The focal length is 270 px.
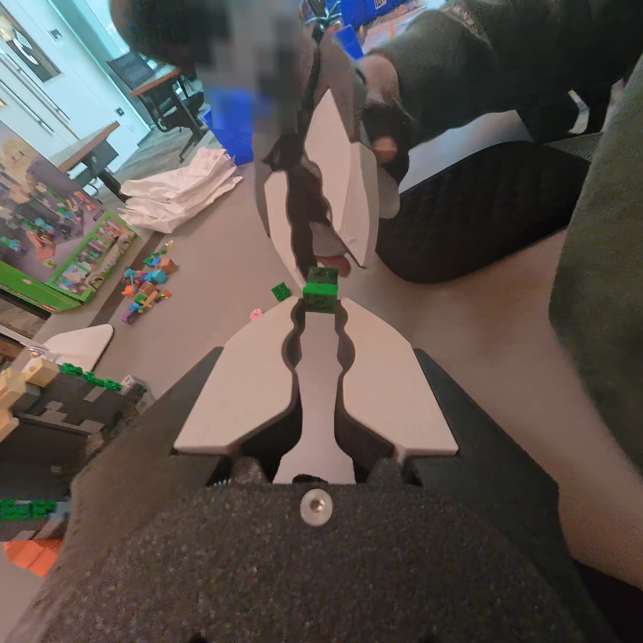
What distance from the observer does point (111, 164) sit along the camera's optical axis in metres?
4.501

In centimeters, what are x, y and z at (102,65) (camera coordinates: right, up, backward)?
(-352.3, 411.6, -434.2)

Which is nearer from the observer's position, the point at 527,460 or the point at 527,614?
the point at 527,614

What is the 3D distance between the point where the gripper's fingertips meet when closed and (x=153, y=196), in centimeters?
55.3

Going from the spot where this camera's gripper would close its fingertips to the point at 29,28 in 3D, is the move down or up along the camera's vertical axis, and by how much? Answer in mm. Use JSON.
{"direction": "up", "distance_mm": 3940}

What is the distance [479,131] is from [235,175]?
43.3cm

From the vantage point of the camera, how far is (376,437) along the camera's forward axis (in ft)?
0.215

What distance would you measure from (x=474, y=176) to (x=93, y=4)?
6.689 metres

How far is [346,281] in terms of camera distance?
27.4cm

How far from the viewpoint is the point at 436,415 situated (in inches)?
2.80

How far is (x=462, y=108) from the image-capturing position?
8.80 inches

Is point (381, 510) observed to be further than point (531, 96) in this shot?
No

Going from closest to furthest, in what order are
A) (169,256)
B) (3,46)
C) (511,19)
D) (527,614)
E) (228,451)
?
(527,614) < (228,451) < (511,19) < (169,256) < (3,46)

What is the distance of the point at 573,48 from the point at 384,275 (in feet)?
0.757

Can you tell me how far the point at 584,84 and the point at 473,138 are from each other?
9.9 cm

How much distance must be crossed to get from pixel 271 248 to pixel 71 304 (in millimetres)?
378

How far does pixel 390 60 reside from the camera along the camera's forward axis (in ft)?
0.630

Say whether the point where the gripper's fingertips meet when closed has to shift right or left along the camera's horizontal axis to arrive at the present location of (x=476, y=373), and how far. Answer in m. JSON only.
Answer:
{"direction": "right", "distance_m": 0.106}

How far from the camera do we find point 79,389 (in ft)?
0.813

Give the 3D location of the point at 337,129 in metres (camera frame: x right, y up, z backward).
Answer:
(0.008, 0.094, -0.132)

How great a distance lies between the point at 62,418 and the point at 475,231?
15.71 inches

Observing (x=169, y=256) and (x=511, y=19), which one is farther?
(x=169, y=256)

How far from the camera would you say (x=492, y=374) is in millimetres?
179

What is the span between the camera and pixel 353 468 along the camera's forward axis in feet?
0.580

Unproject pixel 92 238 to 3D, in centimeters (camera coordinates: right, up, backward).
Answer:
(-41.2, 14.9, -48.6)

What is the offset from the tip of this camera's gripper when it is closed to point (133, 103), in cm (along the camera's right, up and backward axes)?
(-339.6, 393.2, -473.0)

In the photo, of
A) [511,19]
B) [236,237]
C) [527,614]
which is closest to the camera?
[527,614]
